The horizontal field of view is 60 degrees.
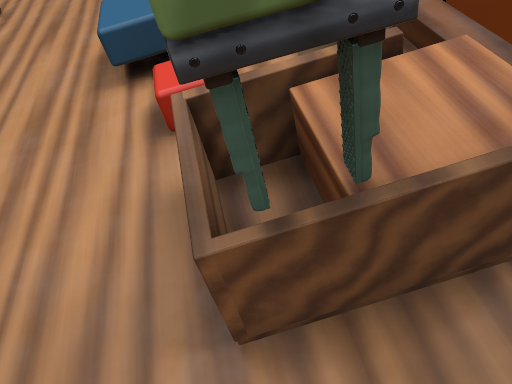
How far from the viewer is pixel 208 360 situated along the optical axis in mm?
338

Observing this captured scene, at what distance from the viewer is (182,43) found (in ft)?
0.608

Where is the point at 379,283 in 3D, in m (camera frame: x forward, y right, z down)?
(0.327, 0.090, 0.067)

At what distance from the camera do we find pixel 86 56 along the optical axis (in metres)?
0.809

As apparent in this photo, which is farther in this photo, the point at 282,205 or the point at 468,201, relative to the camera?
the point at 282,205

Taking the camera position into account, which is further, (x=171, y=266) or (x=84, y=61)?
(x=84, y=61)

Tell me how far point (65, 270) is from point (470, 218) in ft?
1.186

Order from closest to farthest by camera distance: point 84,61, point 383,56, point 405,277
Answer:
point 405,277 → point 383,56 → point 84,61

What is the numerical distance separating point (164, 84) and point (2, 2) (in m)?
0.942

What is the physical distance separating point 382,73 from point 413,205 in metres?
0.162

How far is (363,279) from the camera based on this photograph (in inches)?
12.56

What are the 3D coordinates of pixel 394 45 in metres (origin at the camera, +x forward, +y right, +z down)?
(0.415, 0.128, -0.136)

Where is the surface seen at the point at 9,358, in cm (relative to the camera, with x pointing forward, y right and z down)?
(37.7, -20.7, 14.0)

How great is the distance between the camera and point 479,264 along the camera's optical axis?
0.339 metres

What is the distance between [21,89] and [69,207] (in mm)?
374

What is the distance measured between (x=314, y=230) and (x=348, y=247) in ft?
0.108

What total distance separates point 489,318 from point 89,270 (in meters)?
0.344

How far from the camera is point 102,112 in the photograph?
2.124ft

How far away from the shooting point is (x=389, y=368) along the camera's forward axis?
306mm

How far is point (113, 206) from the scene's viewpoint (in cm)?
49.1

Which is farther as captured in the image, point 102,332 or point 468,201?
point 102,332

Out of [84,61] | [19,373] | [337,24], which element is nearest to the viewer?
[337,24]

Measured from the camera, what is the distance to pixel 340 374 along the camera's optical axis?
31.0 centimetres
